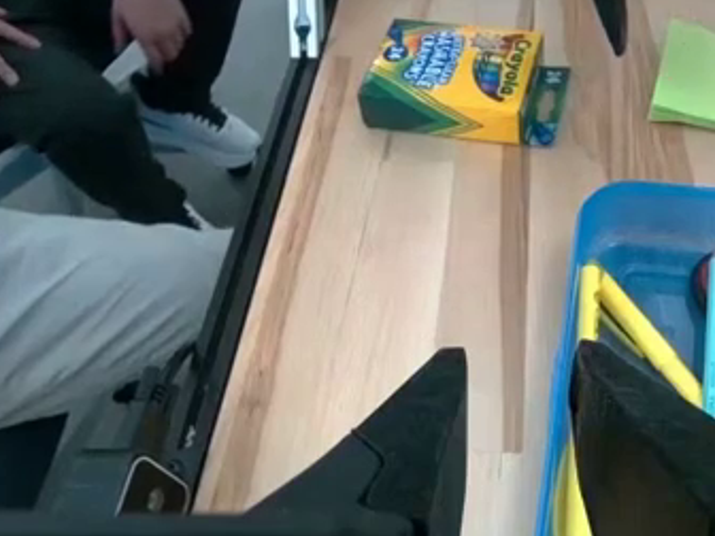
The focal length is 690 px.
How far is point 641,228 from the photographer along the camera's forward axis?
12.96 inches

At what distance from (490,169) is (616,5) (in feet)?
0.366

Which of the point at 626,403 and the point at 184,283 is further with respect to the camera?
the point at 184,283

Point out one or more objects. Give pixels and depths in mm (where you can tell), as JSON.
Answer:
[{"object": "wall", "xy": [575, 328]}, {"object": "teal pen", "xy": [713, 328], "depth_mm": 289}]

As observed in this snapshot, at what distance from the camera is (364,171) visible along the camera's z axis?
406 millimetres

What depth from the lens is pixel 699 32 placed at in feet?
1.341

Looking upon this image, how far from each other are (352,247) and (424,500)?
315mm

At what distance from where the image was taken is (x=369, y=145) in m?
0.419

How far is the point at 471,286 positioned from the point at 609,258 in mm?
71

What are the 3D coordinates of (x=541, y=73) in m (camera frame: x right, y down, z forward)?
(0.116, -0.123, 0.424)

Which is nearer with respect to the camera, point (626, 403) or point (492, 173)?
point (626, 403)

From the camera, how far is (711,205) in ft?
1.017

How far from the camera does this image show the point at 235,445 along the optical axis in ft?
1.062

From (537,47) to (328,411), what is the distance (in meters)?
0.242

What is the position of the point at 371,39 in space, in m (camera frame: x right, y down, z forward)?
(0.011, -0.157, 0.476)

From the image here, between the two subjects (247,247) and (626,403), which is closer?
(626,403)

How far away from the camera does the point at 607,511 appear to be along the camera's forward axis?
0.083 m

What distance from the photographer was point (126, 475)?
0.267 meters
